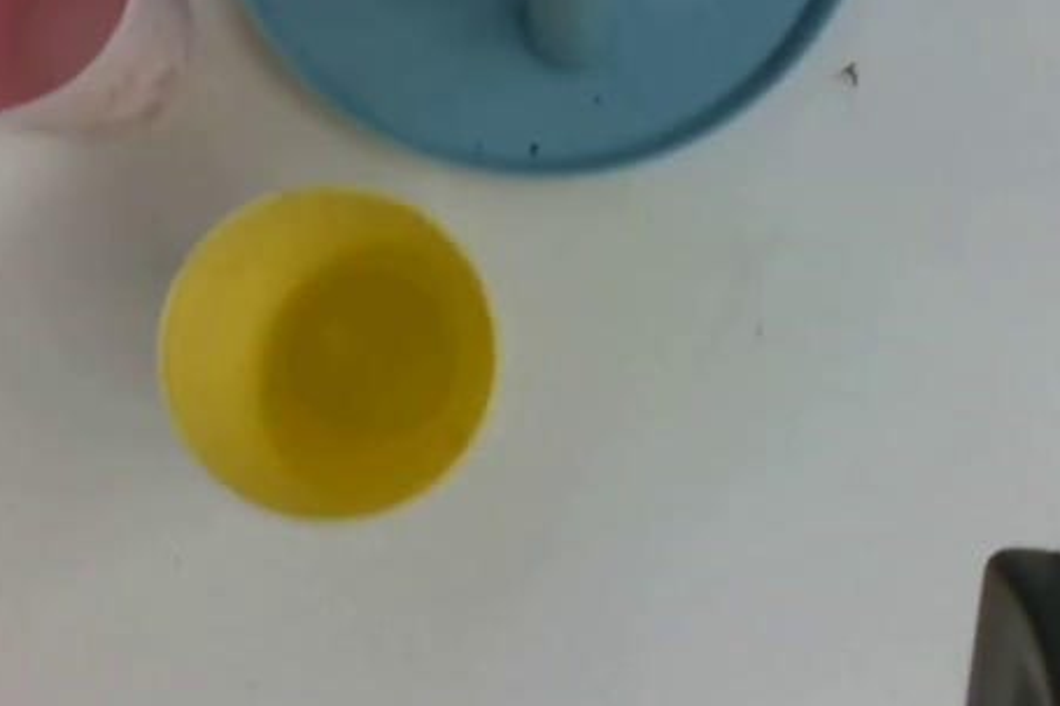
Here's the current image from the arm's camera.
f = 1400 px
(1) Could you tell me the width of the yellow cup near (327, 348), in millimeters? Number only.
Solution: 86
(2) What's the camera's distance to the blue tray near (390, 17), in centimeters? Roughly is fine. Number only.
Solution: 42
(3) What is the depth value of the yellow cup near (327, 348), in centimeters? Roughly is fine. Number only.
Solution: 41
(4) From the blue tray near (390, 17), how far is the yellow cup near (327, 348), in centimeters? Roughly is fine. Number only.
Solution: 10
